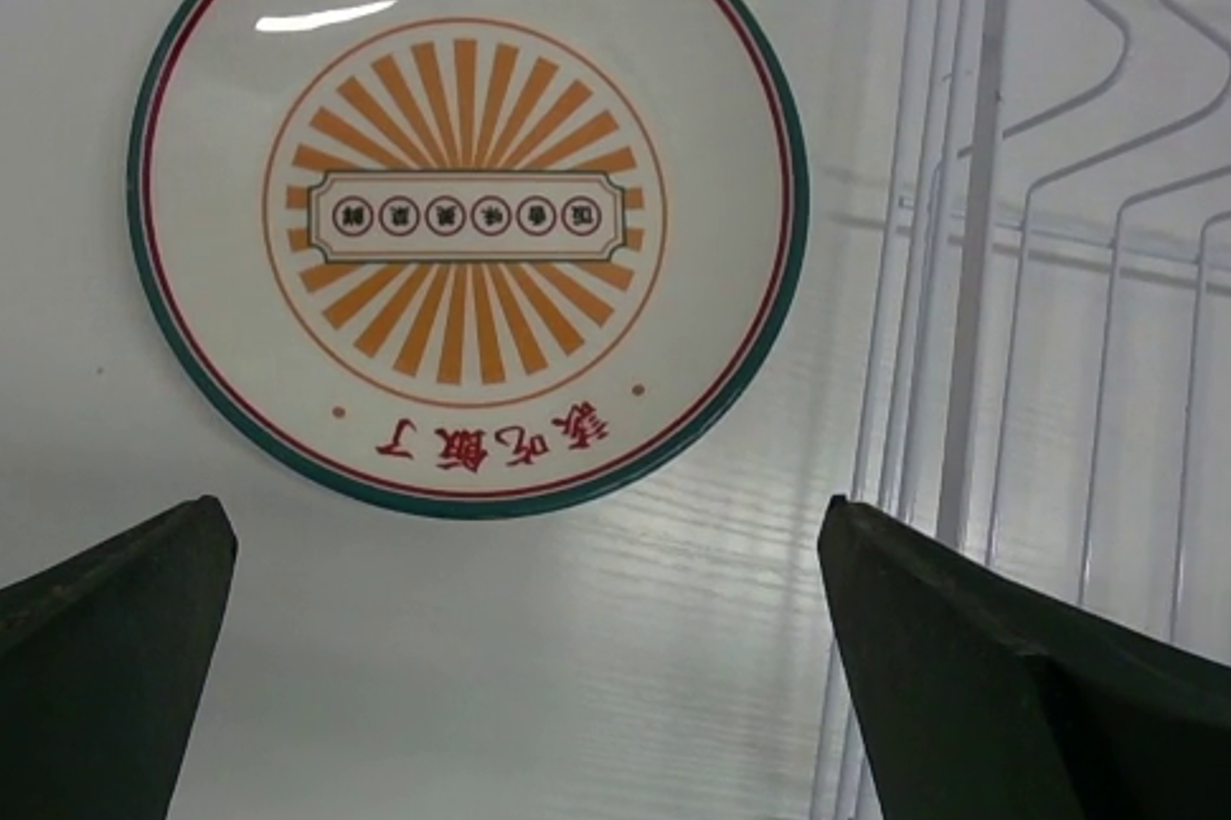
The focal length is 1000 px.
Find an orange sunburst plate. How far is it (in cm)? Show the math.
Pixel: (470, 194)
Opposite edges: (133, 174), (805, 205)
Apparent size = √((805 − 133)² + (205 − 174)²) = 673 px
Real size ≈ 19.9 cm
Depth = focal length × real size ÷ apparent size = 1000 × 19.9 ÷ 673 = 29.6 cm
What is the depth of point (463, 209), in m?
0.31
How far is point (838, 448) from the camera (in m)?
0.32
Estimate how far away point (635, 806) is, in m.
0.30
